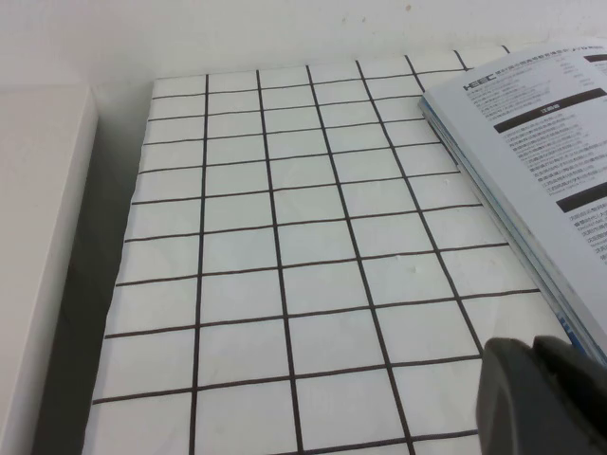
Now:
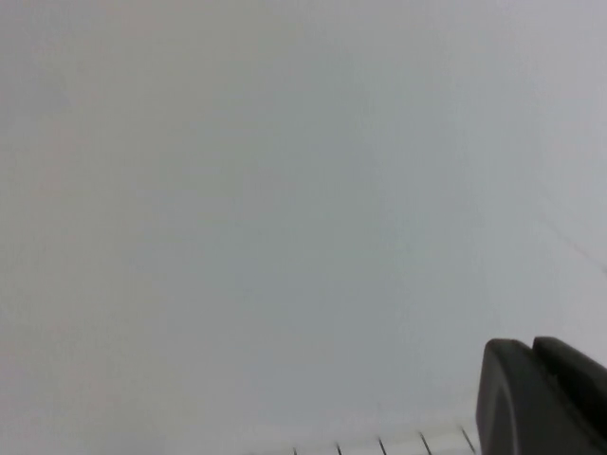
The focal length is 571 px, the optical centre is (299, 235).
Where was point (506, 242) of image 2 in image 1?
out of view
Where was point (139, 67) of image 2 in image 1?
out of view
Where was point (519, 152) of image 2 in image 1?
out of view
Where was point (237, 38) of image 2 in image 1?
out of view
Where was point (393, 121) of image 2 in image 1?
out of view
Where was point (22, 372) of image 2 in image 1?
out of view
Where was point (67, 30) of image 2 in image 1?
out of view
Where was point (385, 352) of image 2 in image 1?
out of view
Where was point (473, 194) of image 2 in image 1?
out of view
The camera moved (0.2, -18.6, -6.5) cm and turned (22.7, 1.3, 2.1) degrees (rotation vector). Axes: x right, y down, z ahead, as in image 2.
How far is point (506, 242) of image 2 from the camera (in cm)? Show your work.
Match in image 1: out of view, so can't triangulate
Estimated depth: about 58.5 cm
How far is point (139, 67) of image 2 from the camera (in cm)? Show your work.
Match in image 1: out of view, so can't triangulate
Estimated depth: about 46.6 cm
